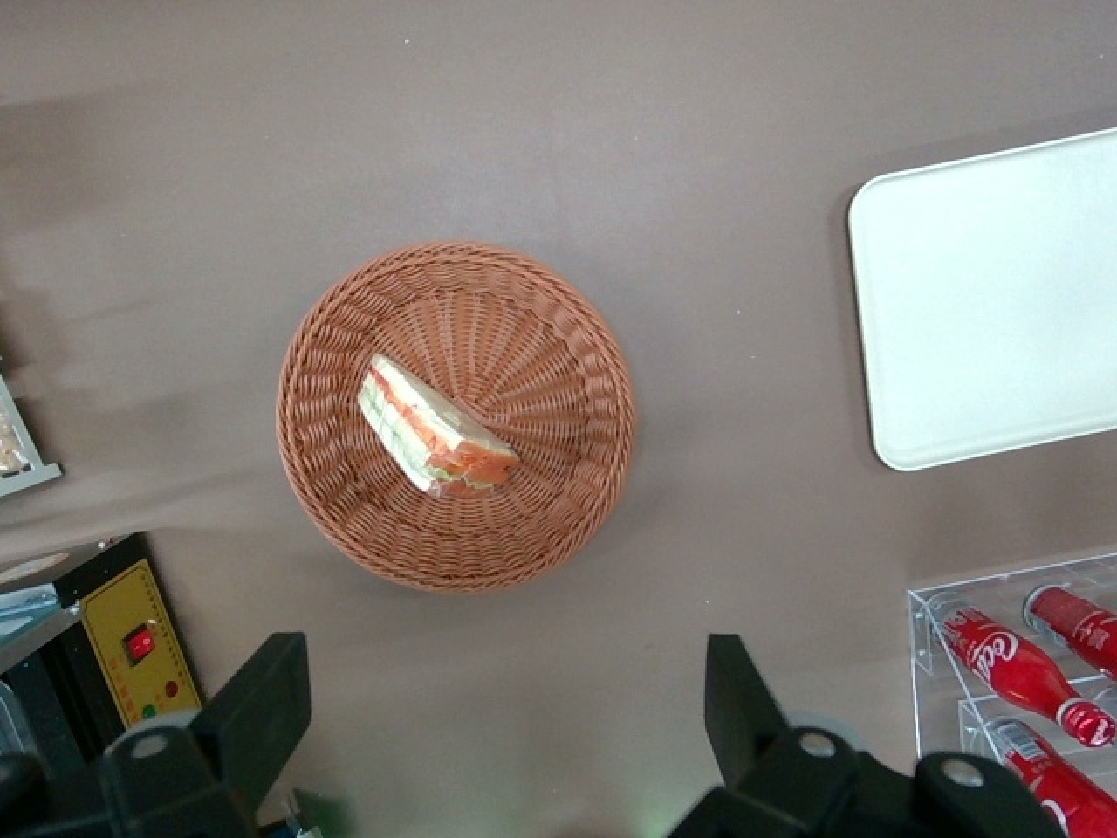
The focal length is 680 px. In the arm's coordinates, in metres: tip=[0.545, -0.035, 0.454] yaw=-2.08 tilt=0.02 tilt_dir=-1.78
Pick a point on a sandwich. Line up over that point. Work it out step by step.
Sandwich: at (433, 432)
Spot straight below the gripper: (536, 408)
Offset right in the image ≈ -0.074 m
Offset up in the image ≈ -0.002 m
Image right, in the arm's axes = (cos(yaw), sin(yaw)) = (cos(-2.08), sin(-2.08)) = (-0.487, -0.873)
Image up, in the arm's axes = (-sin(yaw), cos(yaw)) = (0.873, -0.487)
Move = offset right · image right + offset up · image up = -0.074 · (-0.487, -0.873) + (-0.002) · (0.873, -0.487) = (0.034, 0.066) m
Goal = tip + move = (0.545, -0.035) + (0.034, 0.066) = (0.579, 0.031) m
Length of the move = √(0.034² + 0.066²) = 0.074 m
Lined up to begin with (within 0.02 m)? 0.074 ≥ 0.02, so no
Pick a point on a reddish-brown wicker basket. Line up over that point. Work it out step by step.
Reddish-brown wicker basket: at (559, 341)
Spot straight below the gripper: (536, 408)
Offset right in the image ≈ 0.021 m
Offset up in the image ≈ 0.059 m
Image right, in the arm's axes = (cos(yaw), sin(yaw)) = (cos(-2.08), sin(-2.08)) = (-0.487, -0.873)
Image up, in the arm's axes = (-sin(yaw), cos(yaw)) = (0.873, -0.487)
Move = offset right · image right + offset up · image up = 0.021 · (-0.487, -0.873) + 0.059 · (0.873, -0.487) = (0.041, -0.047) m
Goal = tip + move = (0.545, -0.035) + (0.041, -0.047) = (0.586, -0.082) m
Length of the move = √(0.041² + (-0.047)²) = 0.062 m
Lined up to begin with (within 0.02 m)? 0.062 ≥ 0.02, so no
